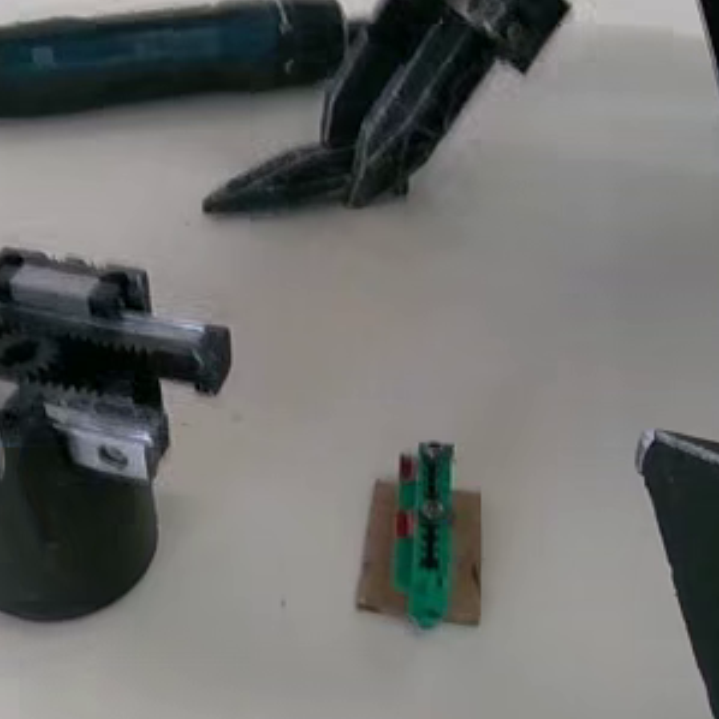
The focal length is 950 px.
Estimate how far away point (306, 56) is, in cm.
41.6
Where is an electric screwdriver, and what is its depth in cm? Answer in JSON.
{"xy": [143, 54], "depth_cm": 39.9}
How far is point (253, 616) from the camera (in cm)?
22.2
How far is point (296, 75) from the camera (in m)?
0.422
